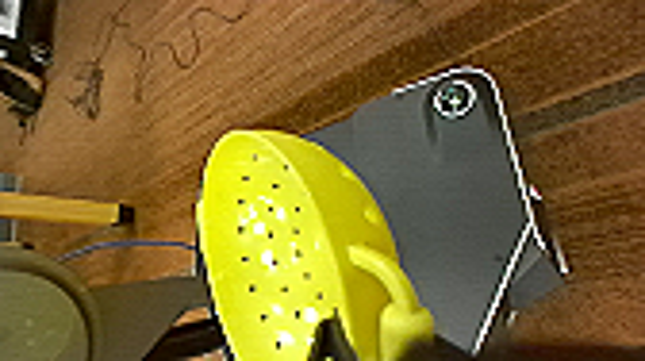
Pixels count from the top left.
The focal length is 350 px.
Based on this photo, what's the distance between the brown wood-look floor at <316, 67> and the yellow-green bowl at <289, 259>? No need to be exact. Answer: 885 mm
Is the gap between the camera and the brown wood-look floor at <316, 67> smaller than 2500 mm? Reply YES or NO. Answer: YES
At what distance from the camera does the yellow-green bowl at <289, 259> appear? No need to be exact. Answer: 209 mm
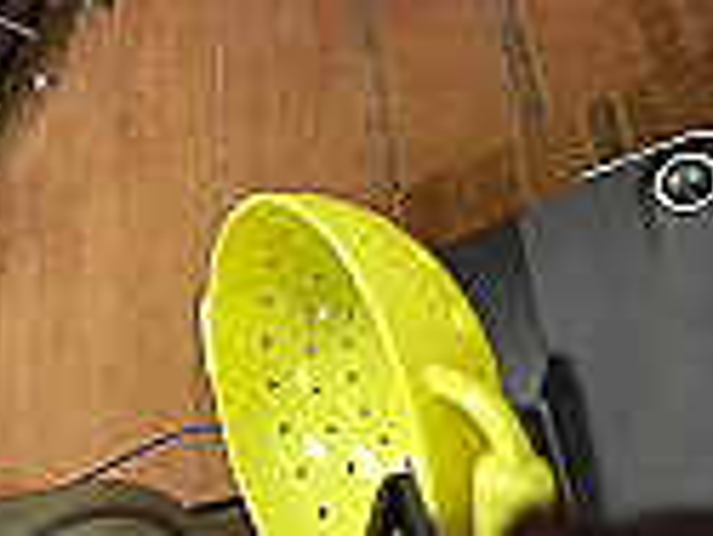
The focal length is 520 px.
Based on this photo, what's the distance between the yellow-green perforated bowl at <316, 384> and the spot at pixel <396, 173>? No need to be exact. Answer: 889 mm
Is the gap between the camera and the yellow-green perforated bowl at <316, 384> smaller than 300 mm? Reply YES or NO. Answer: YES
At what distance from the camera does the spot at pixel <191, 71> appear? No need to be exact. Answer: 1780 mm
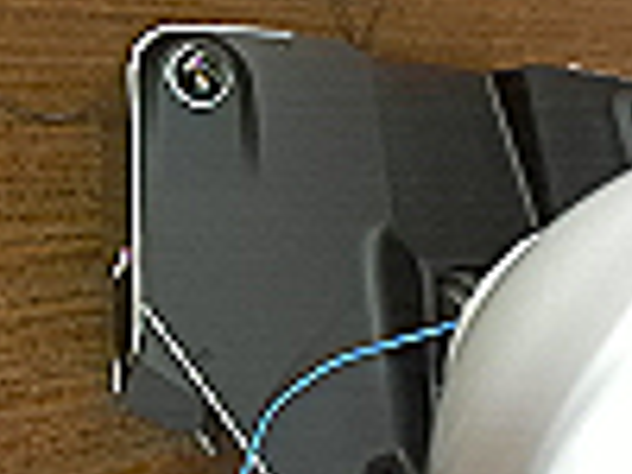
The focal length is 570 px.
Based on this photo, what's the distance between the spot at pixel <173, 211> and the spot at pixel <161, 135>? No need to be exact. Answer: 66 mm
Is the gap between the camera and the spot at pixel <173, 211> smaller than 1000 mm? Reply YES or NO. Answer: YES
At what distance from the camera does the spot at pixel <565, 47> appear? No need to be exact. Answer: 954 mm
